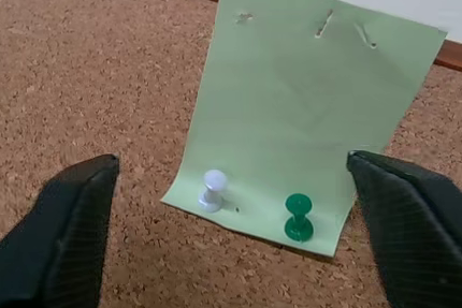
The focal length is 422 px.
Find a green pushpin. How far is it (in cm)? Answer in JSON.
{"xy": [300, 217], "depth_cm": 11.3}
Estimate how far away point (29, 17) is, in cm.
20.2
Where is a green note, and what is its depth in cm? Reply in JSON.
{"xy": [304, 130], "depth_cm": 11.4}
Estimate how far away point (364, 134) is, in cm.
10.9
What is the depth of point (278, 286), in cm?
10.8
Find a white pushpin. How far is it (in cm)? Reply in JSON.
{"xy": [213, 188], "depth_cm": 11.7}
